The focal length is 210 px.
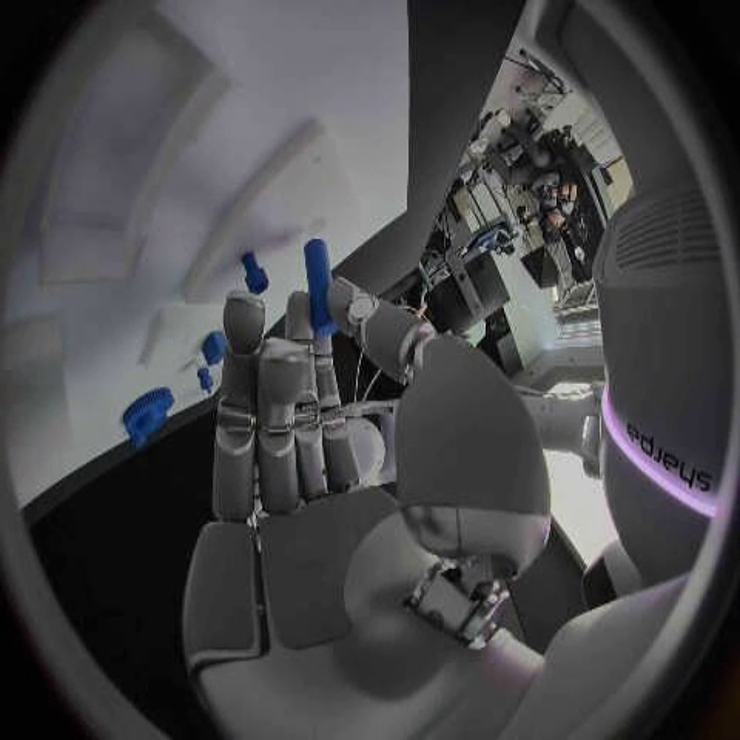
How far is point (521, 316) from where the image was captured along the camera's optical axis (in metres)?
2.716

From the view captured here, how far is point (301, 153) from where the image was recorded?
0.076 metres

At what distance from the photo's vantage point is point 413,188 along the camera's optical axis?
0.174 metres

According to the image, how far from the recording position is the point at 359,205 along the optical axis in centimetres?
14.8

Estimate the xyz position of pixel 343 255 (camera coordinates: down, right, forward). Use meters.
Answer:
(-0.101, -0.024, 0.215)

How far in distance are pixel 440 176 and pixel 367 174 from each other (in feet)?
0.362

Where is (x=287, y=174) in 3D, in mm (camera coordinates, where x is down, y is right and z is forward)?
(-78, -38, 82)

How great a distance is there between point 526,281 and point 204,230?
3.728 m

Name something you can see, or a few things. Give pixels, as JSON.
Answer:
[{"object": "peg", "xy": [319, 284]}]

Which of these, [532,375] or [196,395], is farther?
[532,375]

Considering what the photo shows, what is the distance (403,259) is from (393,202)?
0.251 m

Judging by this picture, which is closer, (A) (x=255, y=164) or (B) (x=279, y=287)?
(A) (x=255, y=164)

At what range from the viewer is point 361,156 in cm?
10.0

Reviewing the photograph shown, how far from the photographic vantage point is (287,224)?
0.373 ft

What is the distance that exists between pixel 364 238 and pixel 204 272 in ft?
0.548

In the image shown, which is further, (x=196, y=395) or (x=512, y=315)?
(x=512, y=315)

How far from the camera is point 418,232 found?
31.0cm

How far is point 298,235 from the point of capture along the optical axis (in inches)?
5.17
